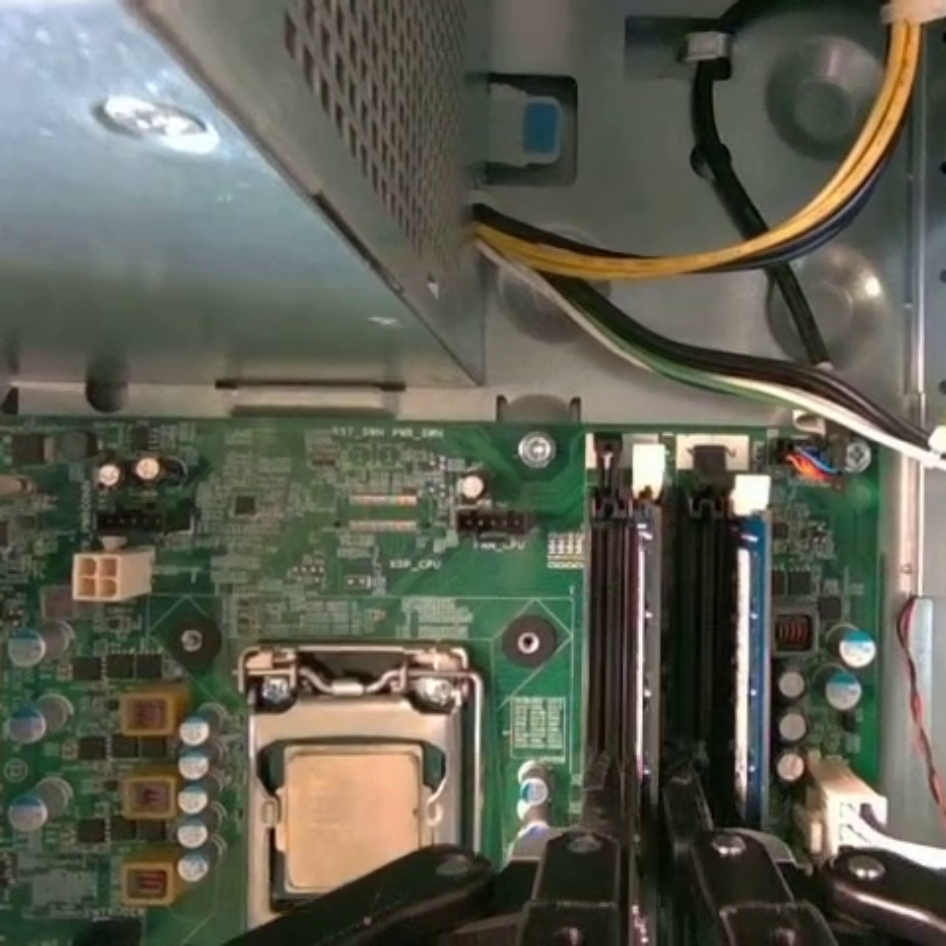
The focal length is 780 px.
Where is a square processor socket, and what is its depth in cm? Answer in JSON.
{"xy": [349, 797], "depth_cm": 17.0}
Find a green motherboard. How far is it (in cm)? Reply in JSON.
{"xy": [174, 576], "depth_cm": 17.4}
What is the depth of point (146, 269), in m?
0.083
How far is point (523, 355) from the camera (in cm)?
18.7
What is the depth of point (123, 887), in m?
0.167
